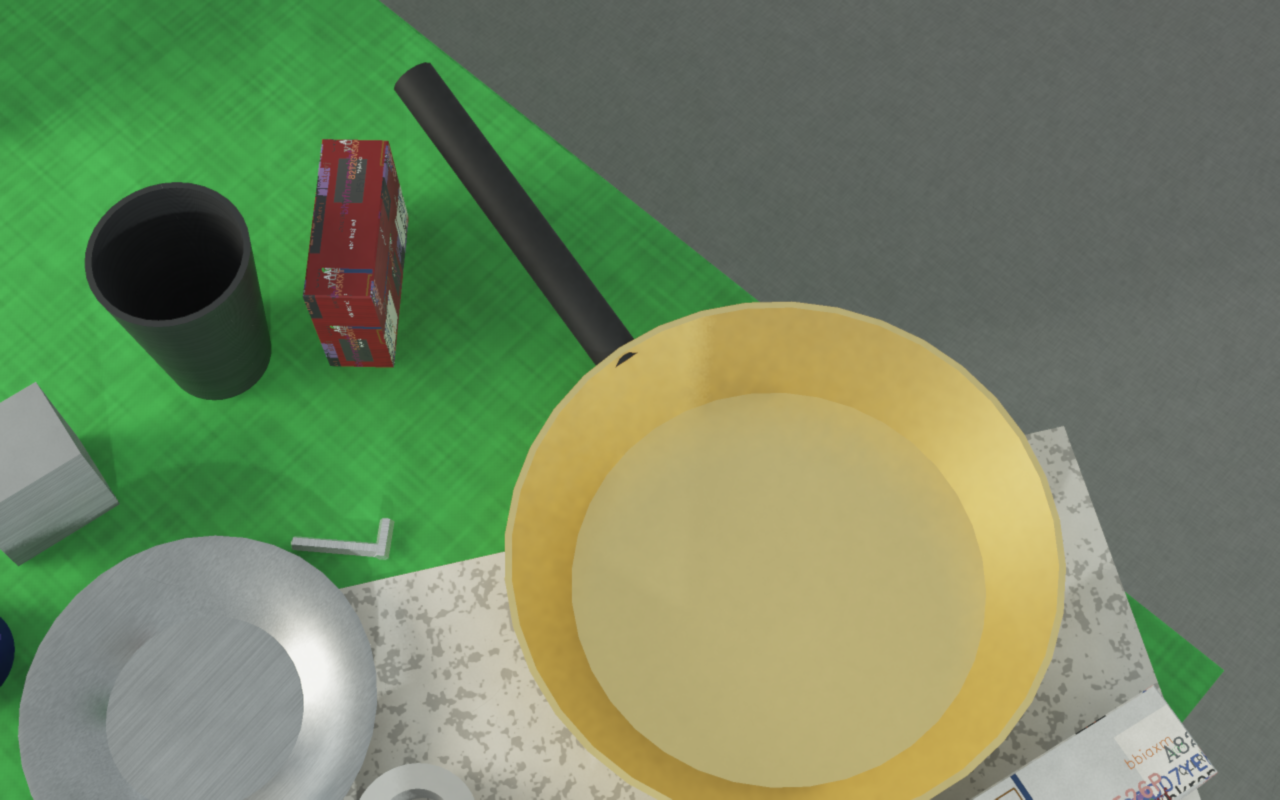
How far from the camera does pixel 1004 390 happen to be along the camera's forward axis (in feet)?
4.92

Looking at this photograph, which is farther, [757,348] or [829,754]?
[757,348]

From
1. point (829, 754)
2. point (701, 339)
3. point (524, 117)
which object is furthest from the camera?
point (524, 117)

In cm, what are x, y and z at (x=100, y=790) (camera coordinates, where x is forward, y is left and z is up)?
(75.0, 23.0, -16.6)

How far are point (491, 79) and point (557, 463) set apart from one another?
3.005ft

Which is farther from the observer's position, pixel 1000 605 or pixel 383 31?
pixel 383 31

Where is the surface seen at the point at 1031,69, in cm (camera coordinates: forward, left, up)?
(163.4, -36.3, 30.7)

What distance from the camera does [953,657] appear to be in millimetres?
776

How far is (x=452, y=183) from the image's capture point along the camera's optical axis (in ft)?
2.90

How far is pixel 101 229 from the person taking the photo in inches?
30.06

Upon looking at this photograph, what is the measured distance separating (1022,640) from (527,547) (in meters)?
0.22

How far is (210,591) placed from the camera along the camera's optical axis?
2.581 ft

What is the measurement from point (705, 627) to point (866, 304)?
792 millimetres

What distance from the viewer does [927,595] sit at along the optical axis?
788 millimetres

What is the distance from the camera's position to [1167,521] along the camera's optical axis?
144.9 centimetres

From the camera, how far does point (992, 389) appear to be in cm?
150.0

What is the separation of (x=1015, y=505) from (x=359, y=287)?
1.003ft
